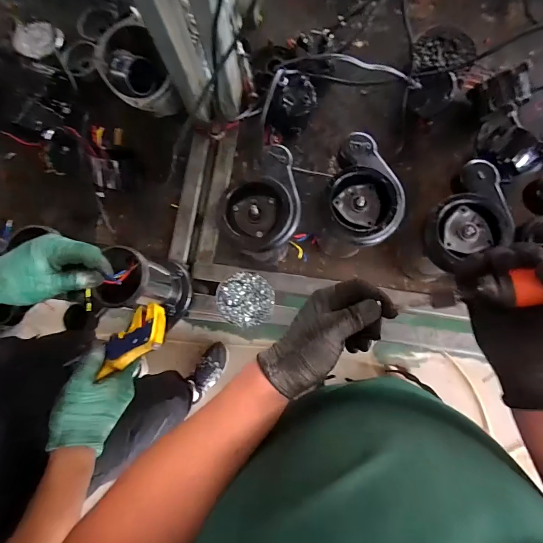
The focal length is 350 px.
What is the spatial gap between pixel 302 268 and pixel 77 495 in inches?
18.95

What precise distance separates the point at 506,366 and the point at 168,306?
525 millimetres

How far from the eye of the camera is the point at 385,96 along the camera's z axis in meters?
0.745

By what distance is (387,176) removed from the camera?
51.1 centimetres

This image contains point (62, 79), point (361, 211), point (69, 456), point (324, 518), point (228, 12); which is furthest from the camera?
point (62, 79)

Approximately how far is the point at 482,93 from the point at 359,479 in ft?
2.373

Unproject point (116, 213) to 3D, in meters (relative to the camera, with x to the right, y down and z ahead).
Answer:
(-0.309, -0.115, 0.689)

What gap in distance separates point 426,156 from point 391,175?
0.258 meters

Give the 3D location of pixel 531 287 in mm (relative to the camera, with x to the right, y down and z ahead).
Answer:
(227, 14, 301)

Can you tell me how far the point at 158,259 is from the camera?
2.352 feet

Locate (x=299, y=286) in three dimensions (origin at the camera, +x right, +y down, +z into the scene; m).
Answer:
(0.055, 0.029, 0.682)

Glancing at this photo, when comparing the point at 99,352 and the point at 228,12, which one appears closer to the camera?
the point at 99,352

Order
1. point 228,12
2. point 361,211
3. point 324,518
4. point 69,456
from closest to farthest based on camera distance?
point 324,518
point 69,456
point 361,211
point 228,12

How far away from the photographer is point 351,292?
373 mm

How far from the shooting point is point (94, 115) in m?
0.754

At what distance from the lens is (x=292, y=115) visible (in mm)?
671

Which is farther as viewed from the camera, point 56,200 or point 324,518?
point 56,200

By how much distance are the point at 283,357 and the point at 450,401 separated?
1227 millimetres

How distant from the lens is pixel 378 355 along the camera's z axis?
1.414 m

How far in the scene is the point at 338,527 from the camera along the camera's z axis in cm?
22.2

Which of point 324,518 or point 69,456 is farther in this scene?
point 69,456

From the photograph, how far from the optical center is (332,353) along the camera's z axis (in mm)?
348

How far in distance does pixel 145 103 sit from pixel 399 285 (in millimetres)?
600
